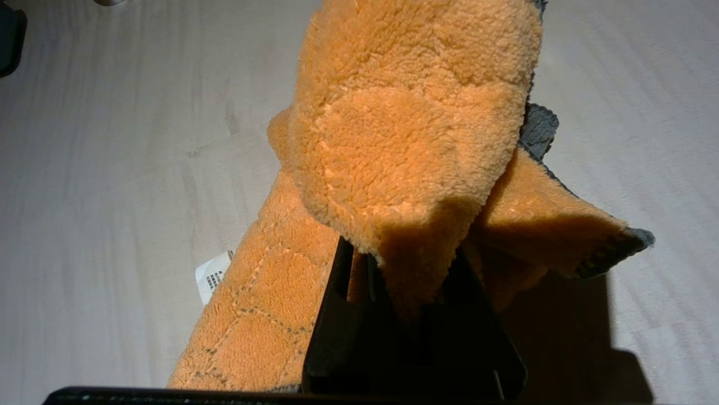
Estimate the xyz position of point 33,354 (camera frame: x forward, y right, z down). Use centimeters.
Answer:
(20.0, -18.1, 8.1)

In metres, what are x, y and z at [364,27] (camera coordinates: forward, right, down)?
(0.085, 0.001, -0.042)

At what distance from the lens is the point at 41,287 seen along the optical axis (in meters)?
0.212

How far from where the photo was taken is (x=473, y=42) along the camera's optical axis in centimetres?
8.1

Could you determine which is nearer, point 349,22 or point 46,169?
point 349,22

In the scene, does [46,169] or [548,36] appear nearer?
[548,36]

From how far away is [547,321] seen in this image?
14.0 cm

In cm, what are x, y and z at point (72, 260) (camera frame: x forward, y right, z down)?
(21.1, -16.8, 3.1)

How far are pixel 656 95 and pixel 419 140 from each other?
5.09 inches

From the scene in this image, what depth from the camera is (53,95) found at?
0.254m

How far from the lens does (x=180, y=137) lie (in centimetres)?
21.3

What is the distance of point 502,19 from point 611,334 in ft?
0.395

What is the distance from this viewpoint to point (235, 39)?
22.2 cm

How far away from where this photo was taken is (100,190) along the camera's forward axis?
0.719ft

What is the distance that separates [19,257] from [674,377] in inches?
13.16

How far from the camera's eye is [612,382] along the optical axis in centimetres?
13.0

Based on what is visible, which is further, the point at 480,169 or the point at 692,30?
the point at 692,30

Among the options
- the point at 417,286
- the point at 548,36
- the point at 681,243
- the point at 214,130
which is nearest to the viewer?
the point at 417,286

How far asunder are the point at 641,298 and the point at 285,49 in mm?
207

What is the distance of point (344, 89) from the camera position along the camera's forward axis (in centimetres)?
9.0

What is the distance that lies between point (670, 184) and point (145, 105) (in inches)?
10.84

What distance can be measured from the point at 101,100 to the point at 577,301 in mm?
294

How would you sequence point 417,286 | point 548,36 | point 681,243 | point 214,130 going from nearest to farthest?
point 417,286 < point 681,243 < point 548,36 < point 214,130
